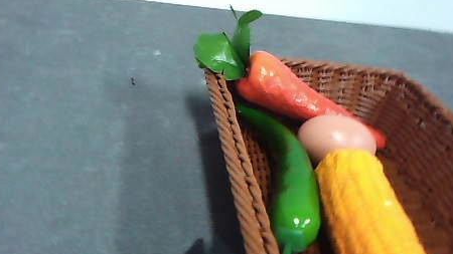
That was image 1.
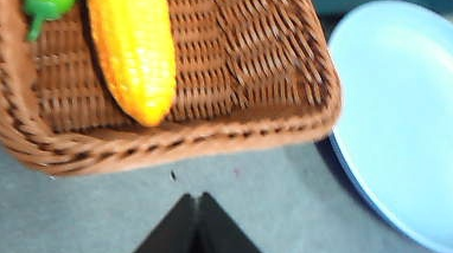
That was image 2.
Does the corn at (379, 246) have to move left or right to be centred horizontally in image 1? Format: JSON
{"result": "left"}
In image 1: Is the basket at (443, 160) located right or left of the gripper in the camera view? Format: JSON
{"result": "right"}
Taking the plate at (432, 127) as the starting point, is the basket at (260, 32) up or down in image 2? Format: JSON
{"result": "up"}
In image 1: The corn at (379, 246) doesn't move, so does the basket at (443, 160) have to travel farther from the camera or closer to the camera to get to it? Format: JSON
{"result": "closer"}
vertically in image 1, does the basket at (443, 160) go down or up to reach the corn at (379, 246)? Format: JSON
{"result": "down"}
